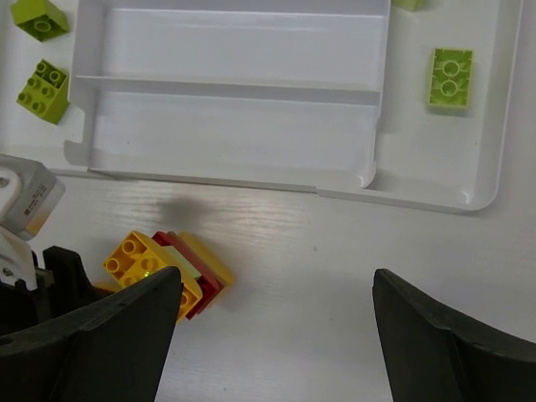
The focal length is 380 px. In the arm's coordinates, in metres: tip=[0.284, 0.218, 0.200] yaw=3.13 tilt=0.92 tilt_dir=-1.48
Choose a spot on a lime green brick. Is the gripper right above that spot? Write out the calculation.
Lime green brick: at (42, 96)
Going straight down, the gripper lands at: (313, 260)
Gap right in the picture ≈ -0.245 m
Gap up in the picture ≈ 0.146 m
Picture right, in the arm's axes = (cos(yaw), sin(yaw)) = (cos(3.13), sin(3.13)) = (-1.000, 0.012)
Picture up, in the arm's axes = (-sin(yaw), cos(yaw)) = (-0.012, -1.000)
Move = gap right × picture right + gap up × picture up = -0.245 × (-1.000, 0.012) + 0.146 × (-0.012, -1.000) = (0.243, -0.149) m
New position = tip + move = (0.284, 0.218) + (0.243, -0.149) = (0.527, 0.069) m
Length of the move = √(0.243² + (-0.149)²) = 0.285 m
Lined up (within 0.02 m)? 0.285 ≥ 0.02, so no
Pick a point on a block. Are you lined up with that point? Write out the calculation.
Block: at (451, 65)
Going straight down, the gripper lands at: (313, 260)
Gap right in the picture ≈ 0.113 m
Gap up in the picture ≈ 0.159 m
Picture right, in the arm's axes = (cos(yaw), sin(yaw)) = (cos(3.13), sin(3.13)) = (-1.000, 0.012)
Picture up, in the arm's axes = (-sin(yaw), cos(yaw)) = (-0.012, -1.000)
Move = gap right × picture right + gap up × picture up = 0.113 × (-1.000, 0.012) + 0.159 × (-0.012, -1.000) = (-0.115, -0.158) m
New position = tip + move = (0.284, 0.218) + (-0.115, -0.158) = (0.169, 0.060) m
Length of the move = √((-0.115)² + (-0.158)²) = 0.195 m
Lined up (within 0.02 m)? 0.195 ≥ 0.02, so no
